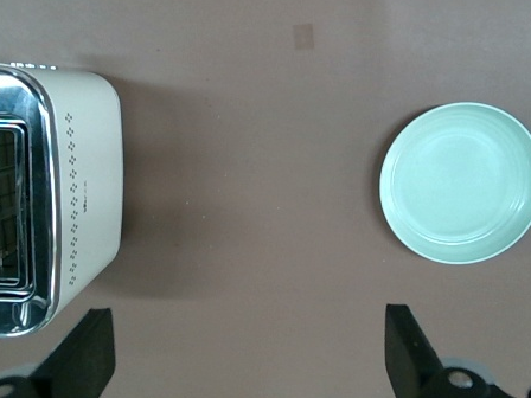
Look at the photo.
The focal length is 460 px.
What side-to-side motion aligns the claw with the toaster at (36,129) (millimetres)? No need to be exact.
left 199
How far does the toaster lie from the point of view of this shot (millimetres)? No need to be exact. Digits only.
389
Identify whether the end effector should move up or down in the wrist image to point at the toaster.
up
